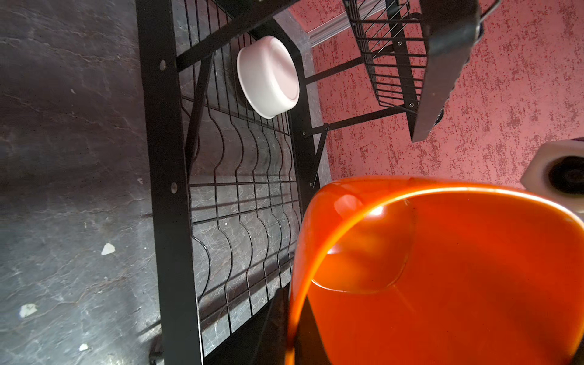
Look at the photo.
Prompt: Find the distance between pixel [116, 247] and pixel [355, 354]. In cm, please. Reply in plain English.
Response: Pixel [116, 247] and pixel [355, 354] are 19.5cm apart.

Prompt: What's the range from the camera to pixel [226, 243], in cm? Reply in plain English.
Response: The range from the camera to pixel [226, 243] is 27.3cm.

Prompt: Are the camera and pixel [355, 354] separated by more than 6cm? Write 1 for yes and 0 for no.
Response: 1

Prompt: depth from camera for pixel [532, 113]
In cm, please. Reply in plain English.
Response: The distance from the camera to pixel [532, 113] is 49.8cm.

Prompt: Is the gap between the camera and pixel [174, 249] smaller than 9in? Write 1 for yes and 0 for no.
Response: 1

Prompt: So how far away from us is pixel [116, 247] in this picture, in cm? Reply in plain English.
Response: Relative to the camera, pixel [116, 247] sits at a depth of 17.3cm.

